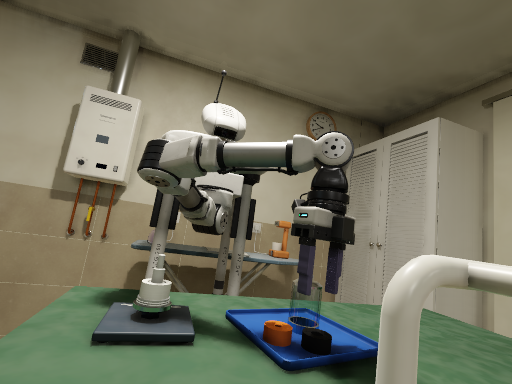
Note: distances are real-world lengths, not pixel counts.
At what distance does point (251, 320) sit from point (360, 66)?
6.271ft

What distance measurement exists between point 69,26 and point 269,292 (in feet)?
8.061

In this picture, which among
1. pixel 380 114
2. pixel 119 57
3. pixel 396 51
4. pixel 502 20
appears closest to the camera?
pixel 502 20

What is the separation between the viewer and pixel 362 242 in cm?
207.8

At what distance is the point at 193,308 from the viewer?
20.40 inches

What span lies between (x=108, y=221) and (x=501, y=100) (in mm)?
2710

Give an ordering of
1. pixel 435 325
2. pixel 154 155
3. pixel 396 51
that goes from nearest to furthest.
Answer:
pixel 154 155 → pixel 435 325 → pixel 396 51

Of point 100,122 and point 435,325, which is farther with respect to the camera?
point 100,122

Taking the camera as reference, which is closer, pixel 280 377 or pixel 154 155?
pixel 280 377

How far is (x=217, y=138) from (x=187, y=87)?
1781mm

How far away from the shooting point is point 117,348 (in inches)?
12.72

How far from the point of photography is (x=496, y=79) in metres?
1.746

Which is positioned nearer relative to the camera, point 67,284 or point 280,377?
point 280,377

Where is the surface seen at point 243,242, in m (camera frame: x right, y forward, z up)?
(-0.050, 1.032, -0.204)

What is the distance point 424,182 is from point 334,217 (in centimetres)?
158.0

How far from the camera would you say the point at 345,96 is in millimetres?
2216

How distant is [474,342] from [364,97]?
6.685 feet

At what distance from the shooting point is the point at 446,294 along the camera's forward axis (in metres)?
1.498

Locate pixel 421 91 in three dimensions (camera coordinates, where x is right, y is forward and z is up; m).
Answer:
(1.294, 2.002, 0.786)

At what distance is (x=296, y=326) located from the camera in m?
0.454

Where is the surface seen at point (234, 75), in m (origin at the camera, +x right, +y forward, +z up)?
(-0.180, 2.145, 0.976)

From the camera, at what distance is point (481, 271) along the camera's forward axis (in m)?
0.153

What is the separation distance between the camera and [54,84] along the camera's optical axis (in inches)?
68.53
